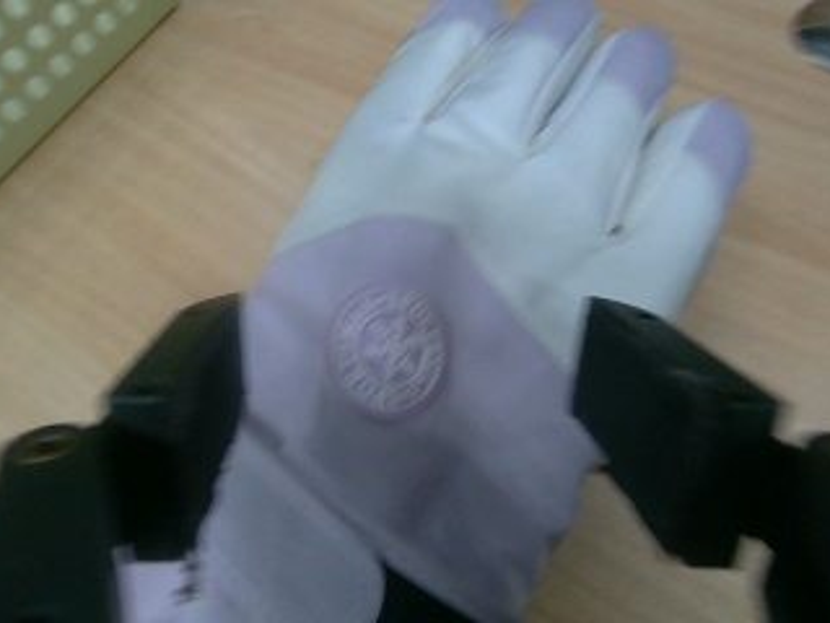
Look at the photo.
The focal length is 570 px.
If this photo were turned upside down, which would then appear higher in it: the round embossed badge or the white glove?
the round embossed badge
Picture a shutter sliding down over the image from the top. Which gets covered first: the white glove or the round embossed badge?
the white glove
